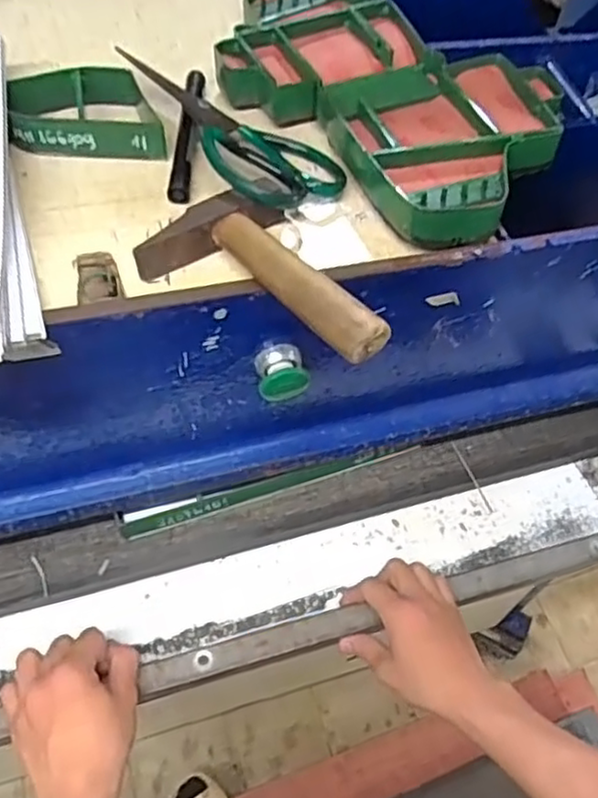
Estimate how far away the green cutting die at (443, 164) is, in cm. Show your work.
Edge pixels: (325, 130), (563, 130)
Actual size ≈ 18.4 cm
Apparent size = 563 − 325 = 238 px
Focal length ≈ 690 px
Depth = focal length × actual size / apparent size = 690 × 18.4 / 238 = 53.3 cm
